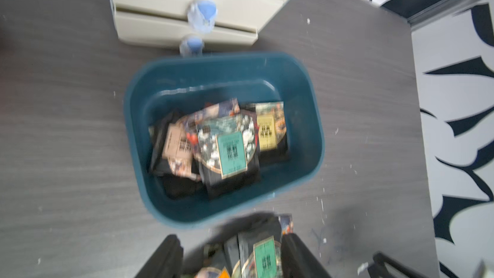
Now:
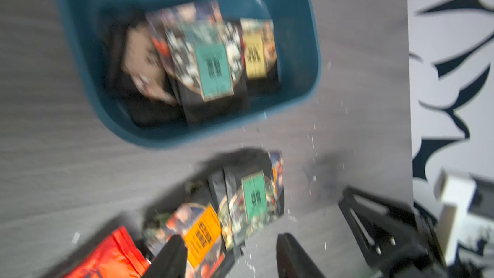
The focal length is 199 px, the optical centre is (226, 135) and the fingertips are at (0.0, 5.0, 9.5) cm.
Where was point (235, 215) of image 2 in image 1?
out of view
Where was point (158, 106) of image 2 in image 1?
[186, 182]
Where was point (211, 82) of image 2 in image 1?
[229, 163]
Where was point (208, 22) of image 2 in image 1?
[229, 117]
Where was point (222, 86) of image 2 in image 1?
[238, 165]
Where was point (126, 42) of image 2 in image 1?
[166, 135]
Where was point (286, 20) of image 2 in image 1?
[294, 101]
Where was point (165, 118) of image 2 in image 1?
[191, 190]
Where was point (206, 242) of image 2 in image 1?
out of view
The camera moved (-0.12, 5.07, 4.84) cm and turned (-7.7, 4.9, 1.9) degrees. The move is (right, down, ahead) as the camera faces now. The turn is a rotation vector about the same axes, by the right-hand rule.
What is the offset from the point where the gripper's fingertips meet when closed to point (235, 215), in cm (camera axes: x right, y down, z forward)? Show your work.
Match in image 1: out of view, so can't triangulate
Depth by eye ≈ 22.2 cm
Right of the camera ≈ 1.0 cm
Down from the camera ≈ 8.5 cm
From the fingertips = (right, down, depth) - fingertips = (1.0, 8.5, 22.2) - (0.0, 5.0, 9.5) = (1.0, 3.5, 12.7) cm
Between the fingers? no
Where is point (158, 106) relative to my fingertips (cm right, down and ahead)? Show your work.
Match in image 1: (186, 182)
Lens distortion: small, but non-square pixels can throw off triangulation
Depth by eye ≈ 20.4 cm
Right of the camera ≈ -7.0 cm
Down from the camera ≈ -2.8 cm
From the fingertips = (right, down, depth) - fingertips = (-7.0, -2.8, 20.4) - (0.0, 5.0, 9.5) = (-7.0, -7.8, 10.9) cm
Between the fingers? no
